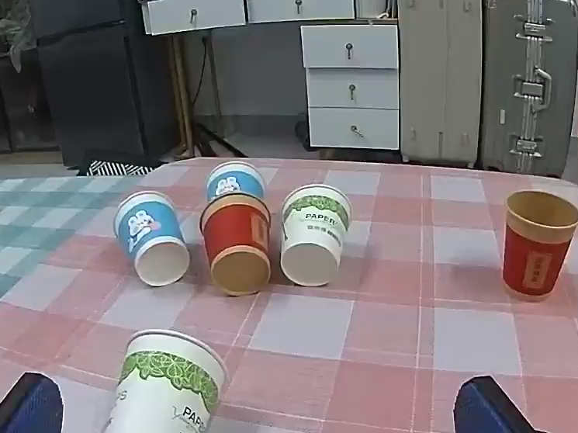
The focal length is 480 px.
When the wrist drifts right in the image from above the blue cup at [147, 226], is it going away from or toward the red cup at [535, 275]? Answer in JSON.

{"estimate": "toward"}

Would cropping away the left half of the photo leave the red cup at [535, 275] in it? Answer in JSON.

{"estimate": "yes"}

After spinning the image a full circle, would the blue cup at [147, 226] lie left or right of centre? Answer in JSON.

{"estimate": "left"}

